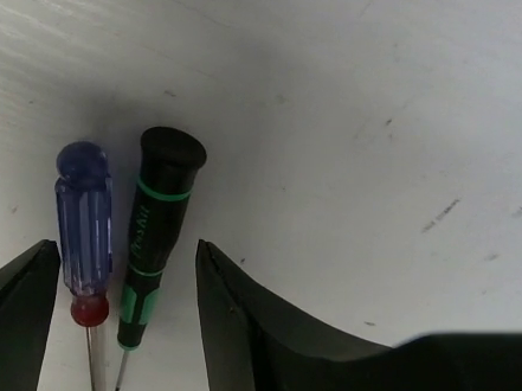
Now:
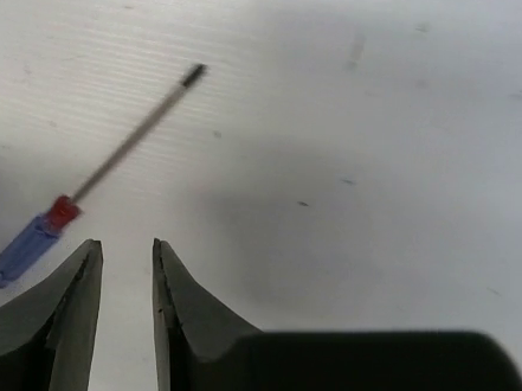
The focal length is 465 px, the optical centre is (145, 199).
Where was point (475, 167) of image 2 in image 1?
[484, 324]
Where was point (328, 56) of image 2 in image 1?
[393, 207]
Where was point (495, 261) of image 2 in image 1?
hidden
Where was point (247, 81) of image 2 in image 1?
[288, 212]
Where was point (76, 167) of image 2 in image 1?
hidden
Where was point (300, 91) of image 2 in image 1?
[344, 234]
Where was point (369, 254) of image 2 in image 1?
hidden
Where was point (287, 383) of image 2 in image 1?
on the gripper
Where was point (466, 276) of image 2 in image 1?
out of view
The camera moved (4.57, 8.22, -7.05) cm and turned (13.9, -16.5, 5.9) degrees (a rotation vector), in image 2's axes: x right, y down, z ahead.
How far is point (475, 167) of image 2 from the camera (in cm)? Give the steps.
In image 1: (484, 324)
Lens distortion: small
Without the rotation = (484, 324) rotated by (-13.9, 16.5, -5.9) degrees = (847, 466)
Parallax in x = 847 - 475 = 372 px
Pixels from centre = 847 - 145 = 702 px
Depth = (focal length * move right - pixels from centre * move ahead) / parallax = (465 * 4.57 - 702 * (-7.05)) / 372 = (2125.05 - (-4949.1)) / 372 = 7074.15 / 372 = 19.0 cm
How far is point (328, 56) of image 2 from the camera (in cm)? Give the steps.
In image 1: (393, 207)
Lens distortion: small
Without the rotation = (393, 207) rotated by (-13.9, 16.5, -5.9) degrees = (622, 298)
Parallax in x = 622 - 328 = 294 px
Pixels from centre = 622 - 145 = 477 px
Depth = (focal length * move right - pixels from centre * move ahead) / parallax = (465 * 4.57 - 477 * (-7.05)) / 294 = (2125.05 - (-3362.85)) / 294 = 5487.9 / 294 = 18.7 cm
